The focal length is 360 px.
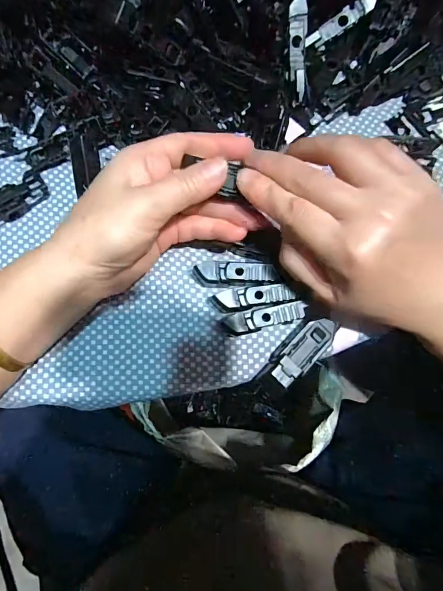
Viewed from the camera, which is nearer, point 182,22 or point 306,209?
point 306,209

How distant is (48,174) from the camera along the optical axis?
0.26 metres

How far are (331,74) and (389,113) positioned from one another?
5.6cm

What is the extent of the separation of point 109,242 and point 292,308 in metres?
0.12

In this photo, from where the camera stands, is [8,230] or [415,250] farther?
[8,230]

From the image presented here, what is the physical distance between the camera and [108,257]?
189 mm

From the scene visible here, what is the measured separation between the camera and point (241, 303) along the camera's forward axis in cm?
23.6

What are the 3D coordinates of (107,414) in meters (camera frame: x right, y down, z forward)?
(-0.139, 0.146, 0.443)

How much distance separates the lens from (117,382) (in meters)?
0.24

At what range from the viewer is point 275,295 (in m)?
0.24

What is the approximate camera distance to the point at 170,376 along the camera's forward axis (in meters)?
0.24

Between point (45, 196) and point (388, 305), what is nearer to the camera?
point (388, 305)

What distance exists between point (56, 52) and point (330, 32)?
7.87 inches

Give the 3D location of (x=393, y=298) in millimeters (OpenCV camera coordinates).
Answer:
(89, 1, 193)

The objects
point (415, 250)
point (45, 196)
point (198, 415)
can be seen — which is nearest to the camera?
point (415, 250)

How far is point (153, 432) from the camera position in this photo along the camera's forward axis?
46.7cm

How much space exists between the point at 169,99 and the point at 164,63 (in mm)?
25

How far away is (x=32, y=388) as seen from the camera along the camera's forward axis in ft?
0.78

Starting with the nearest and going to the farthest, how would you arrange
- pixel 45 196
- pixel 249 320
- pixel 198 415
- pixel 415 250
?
pixel 415 250 → pixel 249 320 → pixel 45 196 → pixel 198 415

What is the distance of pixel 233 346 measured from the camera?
0.817ft

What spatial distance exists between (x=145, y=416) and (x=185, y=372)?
25.8 cm

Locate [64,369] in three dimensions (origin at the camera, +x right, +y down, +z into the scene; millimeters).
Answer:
(-105, 50, 241)

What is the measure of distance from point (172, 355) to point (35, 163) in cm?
17.5
